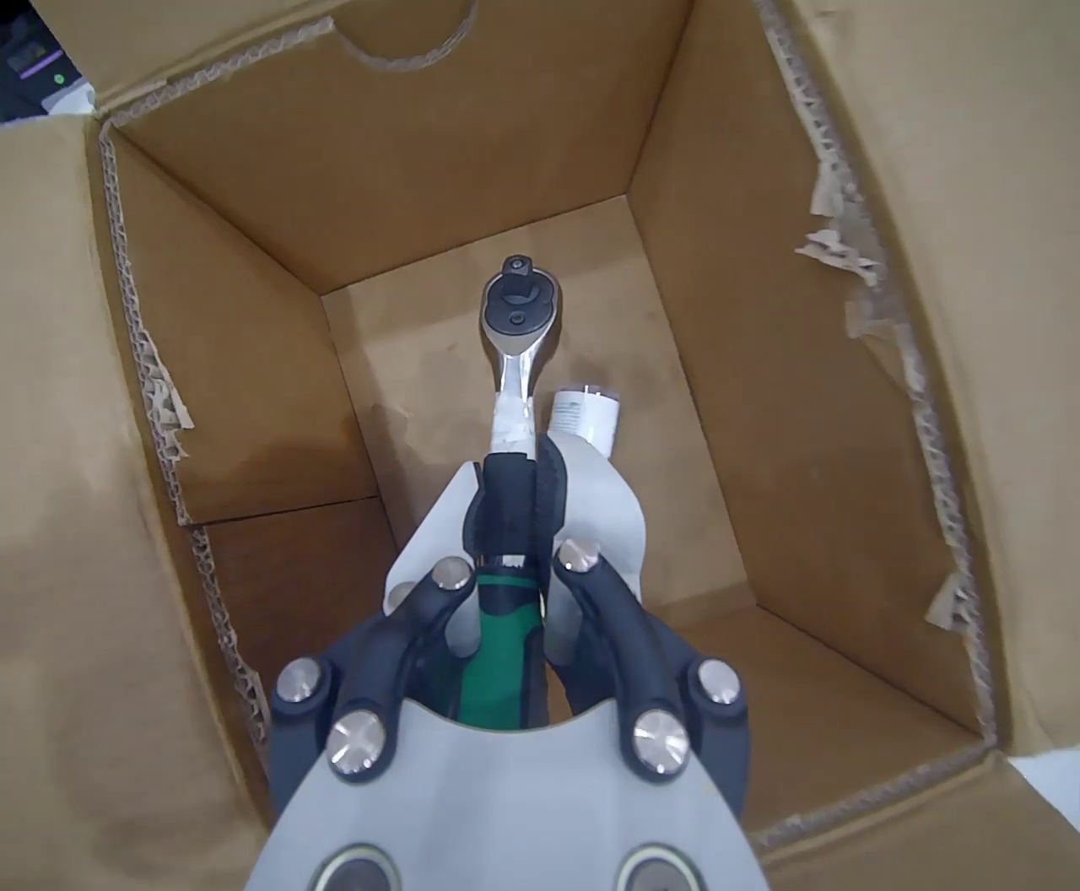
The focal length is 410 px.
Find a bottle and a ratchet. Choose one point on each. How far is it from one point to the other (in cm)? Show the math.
Bottle: at (584, 417), depth: about 22.4 cm
Ratchet: at (515, 337), depth: about 13.9 cm
Gap across the image: about 4.1 cm
Depth gap = 22.4 - 13.9 = 8.5 cm
Total distance = sqrt(gap across the image^2 + depth gap^2) = sqrt(4.1^2 + 8.5^2) = 9.4 cm
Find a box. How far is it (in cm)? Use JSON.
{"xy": [471, 153], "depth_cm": 18.8}
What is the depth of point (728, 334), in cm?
19.5
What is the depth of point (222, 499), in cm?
13.8
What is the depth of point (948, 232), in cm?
9.9
